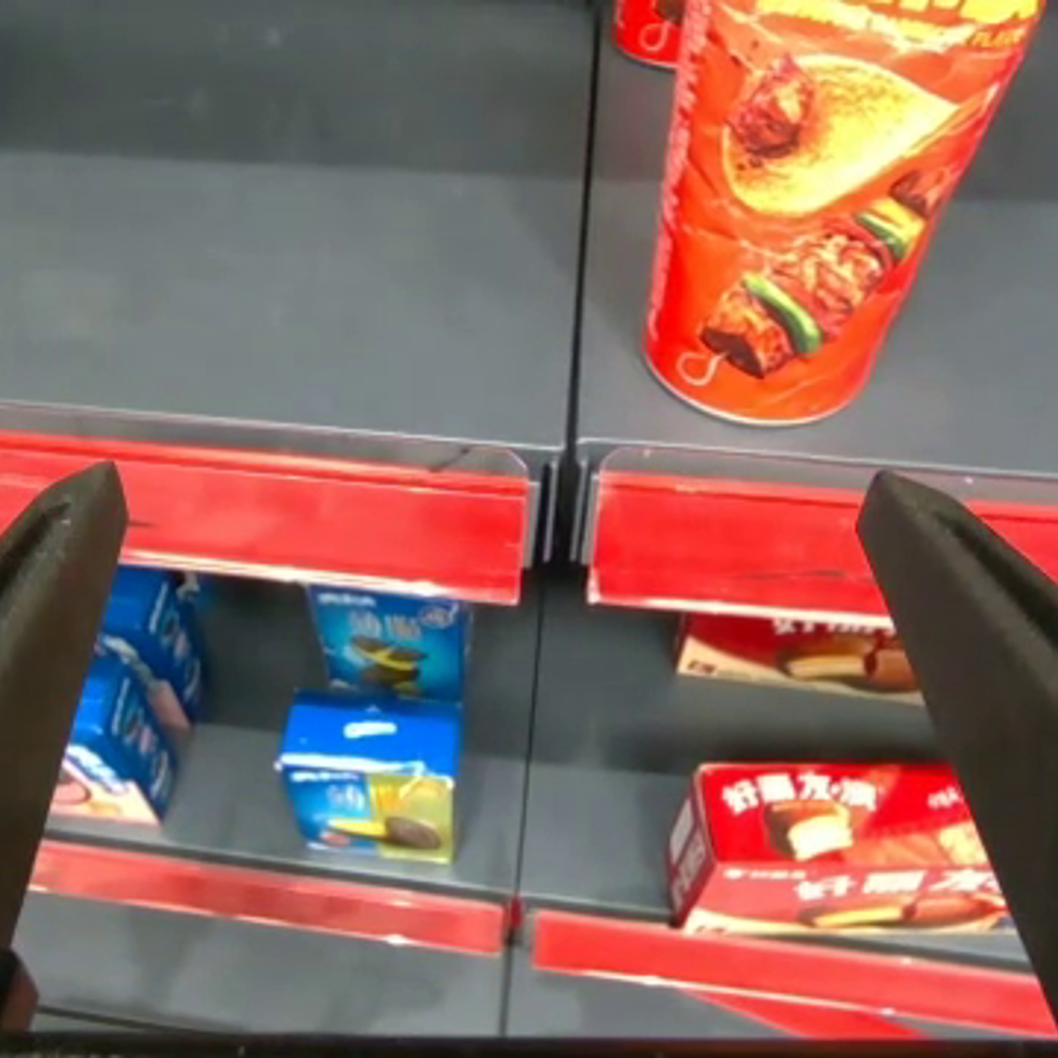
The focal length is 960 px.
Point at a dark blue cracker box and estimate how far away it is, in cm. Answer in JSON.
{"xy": [371, 747], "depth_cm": 49.7}
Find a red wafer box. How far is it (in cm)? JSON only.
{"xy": [818, 847], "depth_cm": 48.6}
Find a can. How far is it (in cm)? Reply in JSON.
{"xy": [836, 89], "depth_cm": 19.7}
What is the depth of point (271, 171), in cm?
35.9
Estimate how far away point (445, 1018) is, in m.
0.699
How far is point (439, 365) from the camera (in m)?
0.292
